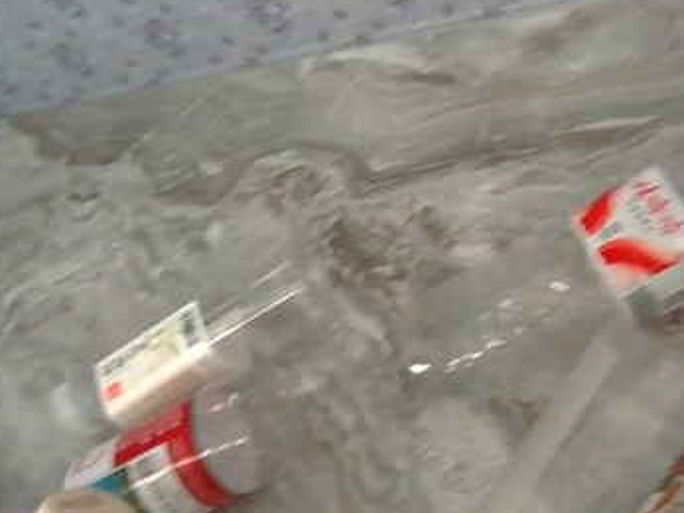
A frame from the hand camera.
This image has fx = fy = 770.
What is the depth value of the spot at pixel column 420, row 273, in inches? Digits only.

18.7

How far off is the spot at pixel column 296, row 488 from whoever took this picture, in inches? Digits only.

17.4

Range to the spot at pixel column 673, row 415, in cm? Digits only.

29.2

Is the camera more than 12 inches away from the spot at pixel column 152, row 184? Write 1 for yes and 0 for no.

1

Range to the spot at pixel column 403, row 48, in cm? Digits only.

58.9

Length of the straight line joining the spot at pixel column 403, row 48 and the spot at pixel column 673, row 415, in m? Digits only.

0.380

